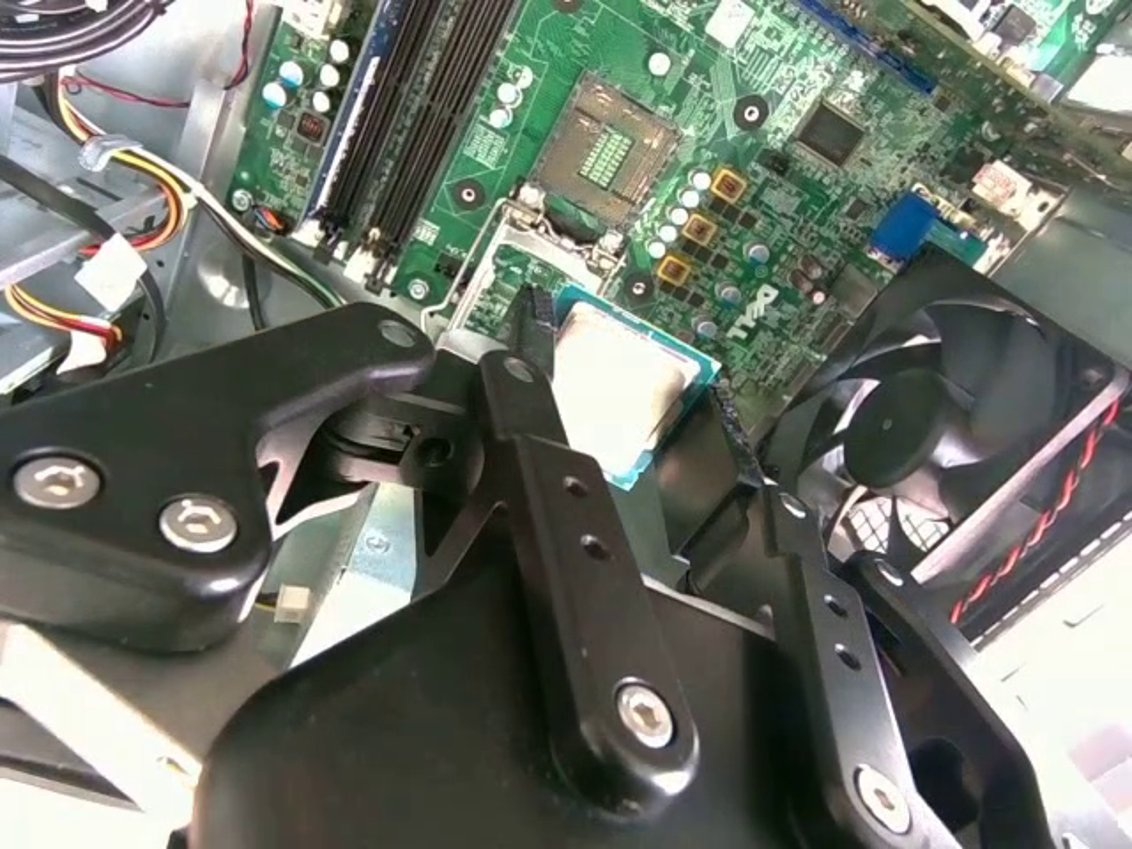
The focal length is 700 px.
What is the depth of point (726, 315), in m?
0.286
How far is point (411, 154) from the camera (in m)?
0.250
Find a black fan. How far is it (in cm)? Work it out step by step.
Location: (941, 398)
Opposite edges: (836, 523), (1013, 305)
Size in the image = sqrt((1013 - 836)**2 + (523 - 305)**2) = 281 px
True size ~ 7.8 cm
Depth = focal length * true size / size in the image = 700 * 7.8 / 281 = 19.4 cm
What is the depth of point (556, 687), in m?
0.066
